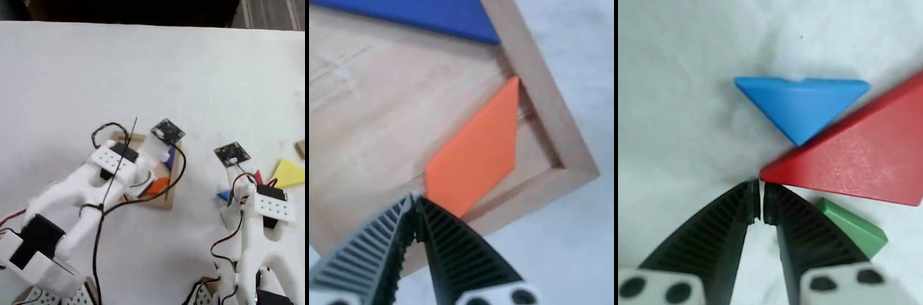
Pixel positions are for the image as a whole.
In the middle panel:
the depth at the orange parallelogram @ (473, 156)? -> approx. 11.4 cm
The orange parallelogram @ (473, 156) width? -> approx. 2.8 cm
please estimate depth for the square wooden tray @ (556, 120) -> approx. 11.1 cm
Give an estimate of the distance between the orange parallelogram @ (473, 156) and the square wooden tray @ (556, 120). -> approx. 3.4 cm
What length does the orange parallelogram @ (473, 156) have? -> approx. 4.8 cm
